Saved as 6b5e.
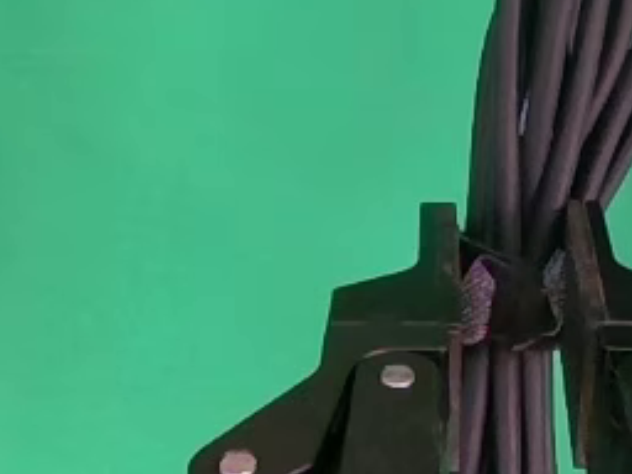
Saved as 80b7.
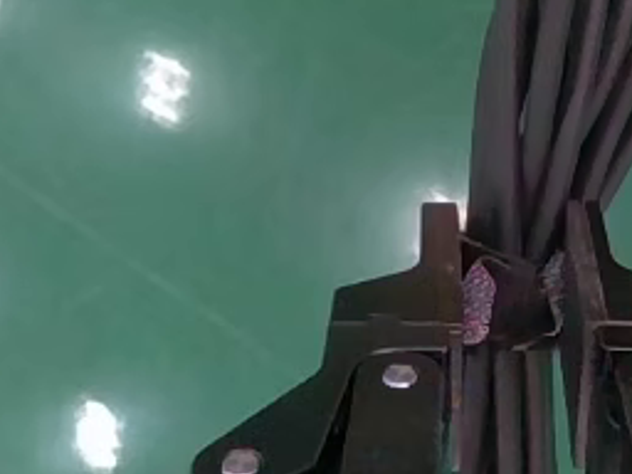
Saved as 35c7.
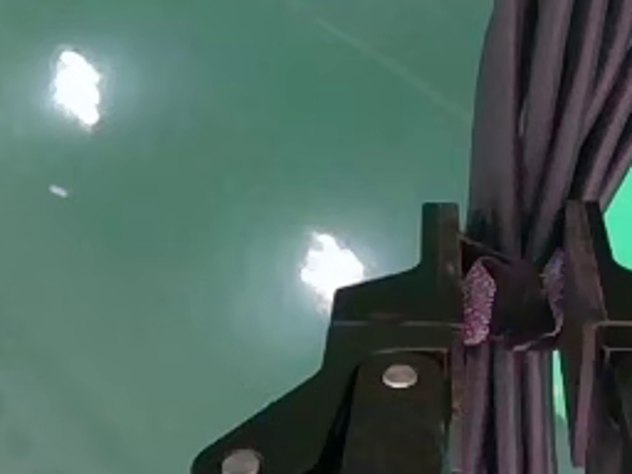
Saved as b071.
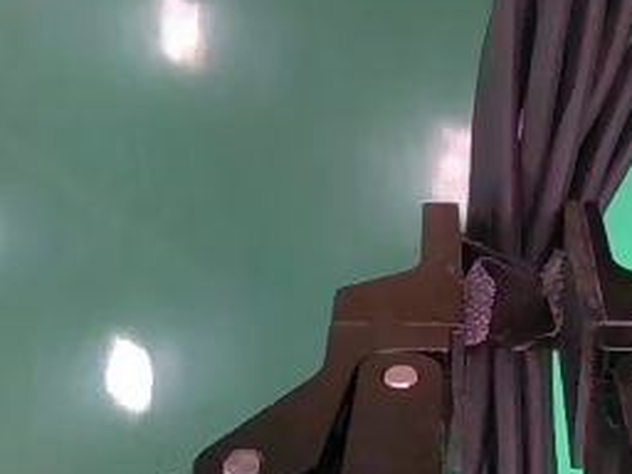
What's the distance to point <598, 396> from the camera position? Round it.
5 inches
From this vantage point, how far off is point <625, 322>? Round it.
5 inches
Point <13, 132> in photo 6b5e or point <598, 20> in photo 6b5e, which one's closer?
point <598, 20> in photo 6b5e
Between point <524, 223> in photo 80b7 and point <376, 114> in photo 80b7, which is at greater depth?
point <376, 114> in photo 80b7
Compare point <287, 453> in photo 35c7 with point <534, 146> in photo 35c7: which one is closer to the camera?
point <287, 453> in photo 35c7
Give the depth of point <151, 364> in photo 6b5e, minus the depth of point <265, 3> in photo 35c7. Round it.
-9 inches
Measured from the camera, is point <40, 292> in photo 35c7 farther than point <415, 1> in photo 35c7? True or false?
true
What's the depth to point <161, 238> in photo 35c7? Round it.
27 inches
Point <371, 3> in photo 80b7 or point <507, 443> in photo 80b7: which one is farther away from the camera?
point <371, 3> in photo 80b7
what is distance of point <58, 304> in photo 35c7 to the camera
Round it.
32 inches
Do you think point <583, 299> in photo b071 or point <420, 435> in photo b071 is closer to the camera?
point <420, 435> in photo b071
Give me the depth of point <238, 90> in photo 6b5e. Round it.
12 inches
